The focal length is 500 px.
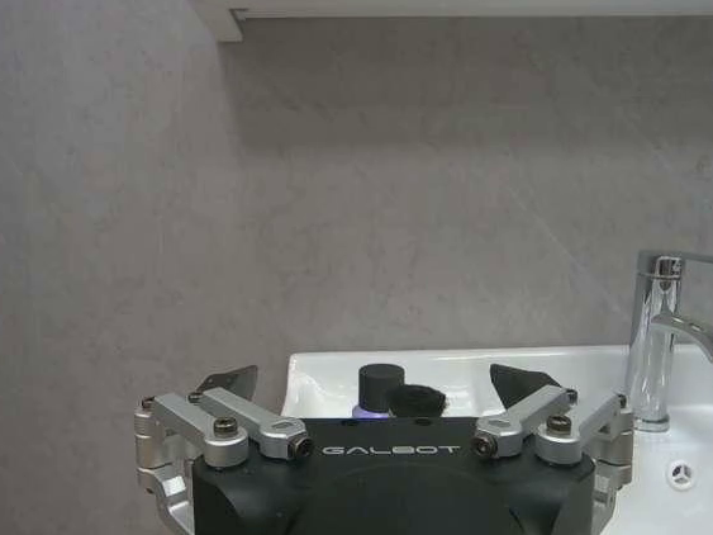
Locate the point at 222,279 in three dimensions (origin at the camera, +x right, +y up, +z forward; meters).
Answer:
(-0.158, -0.014, 0.581)

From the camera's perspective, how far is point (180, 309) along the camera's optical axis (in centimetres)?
58.4

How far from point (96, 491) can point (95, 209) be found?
347 mm

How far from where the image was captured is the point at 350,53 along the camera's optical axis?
1.827ft

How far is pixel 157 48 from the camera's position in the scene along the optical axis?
55.1 centimetres

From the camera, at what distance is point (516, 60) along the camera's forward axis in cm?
56.2

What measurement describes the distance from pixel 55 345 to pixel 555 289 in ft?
1.978

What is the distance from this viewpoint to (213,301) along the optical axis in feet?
1.916

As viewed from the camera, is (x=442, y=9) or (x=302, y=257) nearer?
(x=442, y=9)

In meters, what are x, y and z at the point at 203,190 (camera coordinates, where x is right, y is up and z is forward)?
(-0.177, 0.089, 0.569)

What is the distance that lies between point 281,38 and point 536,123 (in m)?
0.308

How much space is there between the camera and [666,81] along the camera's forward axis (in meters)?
0.569

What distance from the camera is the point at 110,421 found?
59.6 centimetres

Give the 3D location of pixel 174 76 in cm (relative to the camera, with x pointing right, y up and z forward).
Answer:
(-20.7, 21.7, 55.4)

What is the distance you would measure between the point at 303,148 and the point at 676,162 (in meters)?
0.440

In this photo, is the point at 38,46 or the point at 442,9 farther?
the point at 38,46

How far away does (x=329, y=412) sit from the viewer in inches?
21.16

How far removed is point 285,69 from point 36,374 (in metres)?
0.469

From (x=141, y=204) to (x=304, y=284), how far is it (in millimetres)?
211

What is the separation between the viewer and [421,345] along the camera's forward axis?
597 mm
